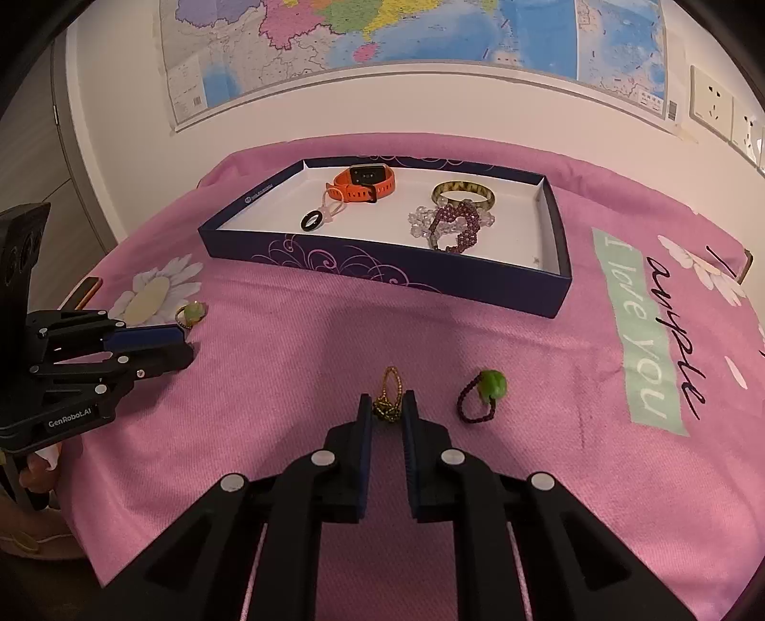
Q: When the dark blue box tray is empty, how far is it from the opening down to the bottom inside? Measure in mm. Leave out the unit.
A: 29
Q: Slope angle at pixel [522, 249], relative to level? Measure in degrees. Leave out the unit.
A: 0
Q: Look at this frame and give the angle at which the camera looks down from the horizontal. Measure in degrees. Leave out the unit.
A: 45
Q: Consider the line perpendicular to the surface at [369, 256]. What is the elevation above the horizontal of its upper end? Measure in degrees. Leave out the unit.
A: 0
